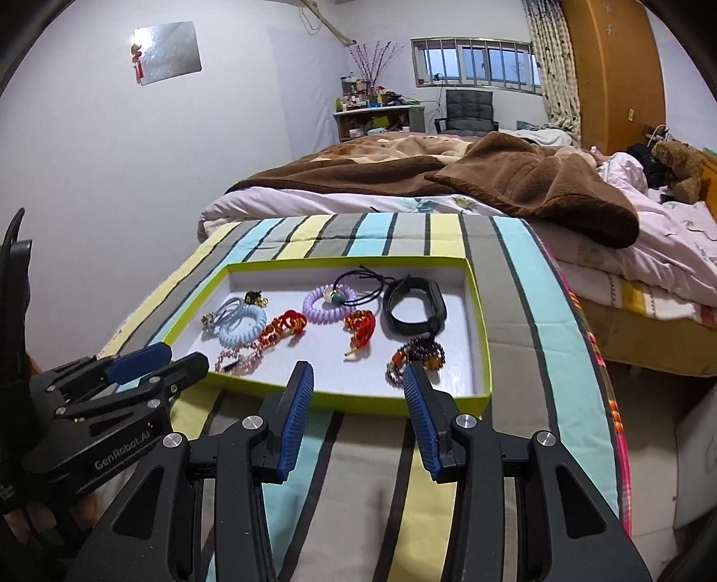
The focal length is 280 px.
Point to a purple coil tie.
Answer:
(330, 303)

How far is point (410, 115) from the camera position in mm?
1989

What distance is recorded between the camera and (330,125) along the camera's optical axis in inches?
82.80

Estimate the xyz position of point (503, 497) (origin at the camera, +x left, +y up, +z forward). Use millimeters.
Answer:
(-34, -46, 45)

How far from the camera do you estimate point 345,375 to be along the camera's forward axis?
0.207m

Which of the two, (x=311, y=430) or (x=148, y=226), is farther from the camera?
(x=148, y=226)

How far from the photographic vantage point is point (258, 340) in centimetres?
23.8

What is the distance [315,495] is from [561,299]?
274 mm

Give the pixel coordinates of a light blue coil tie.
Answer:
(240,323)

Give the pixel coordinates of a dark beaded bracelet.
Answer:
(415, 356)

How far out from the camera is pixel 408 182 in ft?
2.332

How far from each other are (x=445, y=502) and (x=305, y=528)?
8.4cm

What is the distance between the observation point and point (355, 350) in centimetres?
21.7

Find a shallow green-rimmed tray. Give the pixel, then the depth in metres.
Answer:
(486,358), 0.164 metres

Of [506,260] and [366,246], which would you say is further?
[366,246]

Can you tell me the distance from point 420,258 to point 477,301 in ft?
0.251

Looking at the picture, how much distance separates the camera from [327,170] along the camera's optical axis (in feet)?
2.461

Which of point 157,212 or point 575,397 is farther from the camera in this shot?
point 157,212

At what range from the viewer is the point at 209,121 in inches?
45.15

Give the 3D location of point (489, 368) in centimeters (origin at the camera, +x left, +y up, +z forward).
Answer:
(-8.4, -4.2, 15.6)

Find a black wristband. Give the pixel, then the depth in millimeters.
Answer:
[415,305], 257 millimeters

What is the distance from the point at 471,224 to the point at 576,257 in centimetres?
28.0
